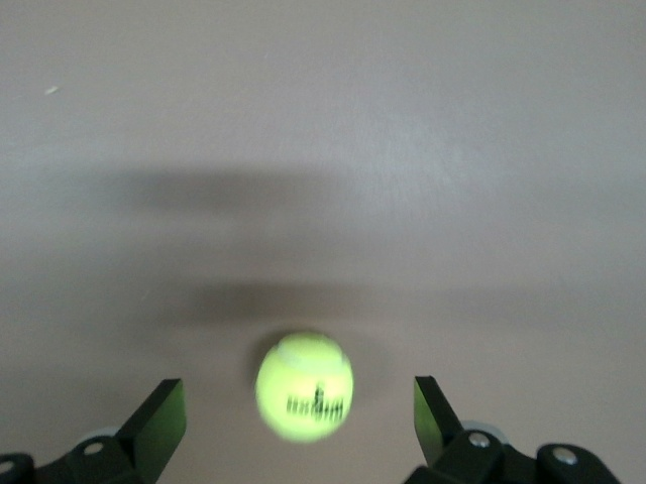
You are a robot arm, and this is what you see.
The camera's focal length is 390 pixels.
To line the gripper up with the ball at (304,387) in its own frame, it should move 2 mm to the left and 43 mm down.
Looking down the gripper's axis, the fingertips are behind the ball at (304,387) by 83 mm.
